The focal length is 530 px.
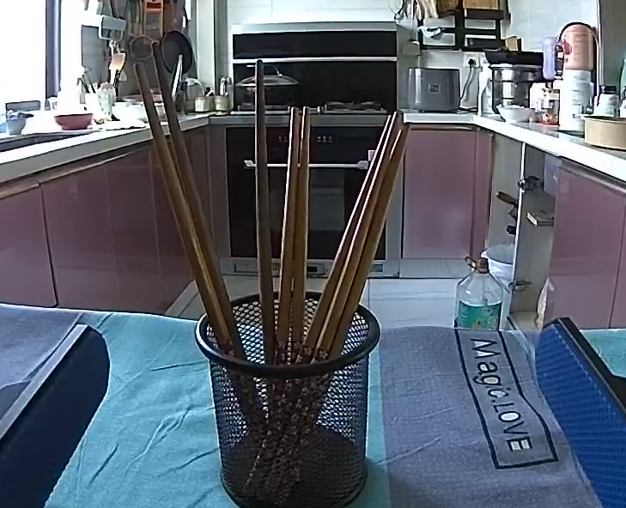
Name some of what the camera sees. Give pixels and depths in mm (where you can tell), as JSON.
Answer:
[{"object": "chopsticks", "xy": [289, 247], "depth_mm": 306}, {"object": "mesh cup", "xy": [289, 434]}]

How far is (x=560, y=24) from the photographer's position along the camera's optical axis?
1874 millimetres

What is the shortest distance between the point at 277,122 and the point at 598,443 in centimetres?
245.2

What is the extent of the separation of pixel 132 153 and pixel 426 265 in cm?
152.5

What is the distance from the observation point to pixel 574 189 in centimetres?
120.8

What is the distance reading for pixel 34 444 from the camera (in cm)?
7.5

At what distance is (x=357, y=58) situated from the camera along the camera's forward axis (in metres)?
2.703

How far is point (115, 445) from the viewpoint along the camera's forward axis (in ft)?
1.010

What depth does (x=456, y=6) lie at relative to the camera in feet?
8.658

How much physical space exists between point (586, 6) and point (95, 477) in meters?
2.006

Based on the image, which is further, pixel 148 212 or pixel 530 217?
pixel 148 212

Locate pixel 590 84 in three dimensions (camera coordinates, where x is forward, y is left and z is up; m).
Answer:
(1.585, -0.969, 0.564)

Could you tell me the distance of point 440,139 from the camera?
7.774 ft

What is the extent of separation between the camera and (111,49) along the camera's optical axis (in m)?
2.372

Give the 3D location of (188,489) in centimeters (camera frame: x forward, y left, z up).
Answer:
(27.6, 7.0, -13.7)

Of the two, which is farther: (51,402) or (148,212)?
(148,212)

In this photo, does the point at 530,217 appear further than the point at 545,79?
No

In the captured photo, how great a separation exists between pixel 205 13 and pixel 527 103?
188.2 cm
